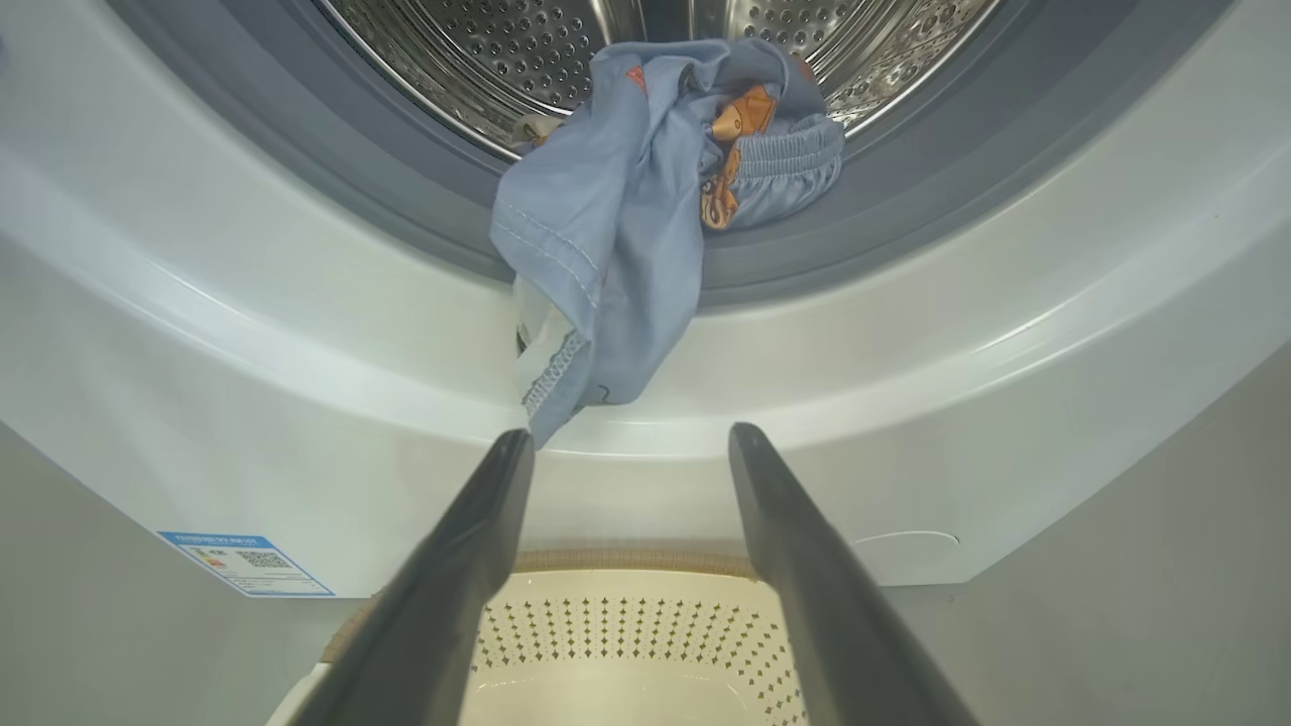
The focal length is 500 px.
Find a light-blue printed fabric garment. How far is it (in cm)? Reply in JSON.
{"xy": [598, 228], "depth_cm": 14.6}
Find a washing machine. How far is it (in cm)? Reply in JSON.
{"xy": [970, 331], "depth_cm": 21.1}
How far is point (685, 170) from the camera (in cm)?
17.7
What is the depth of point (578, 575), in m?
0.31
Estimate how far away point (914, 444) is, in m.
0.24
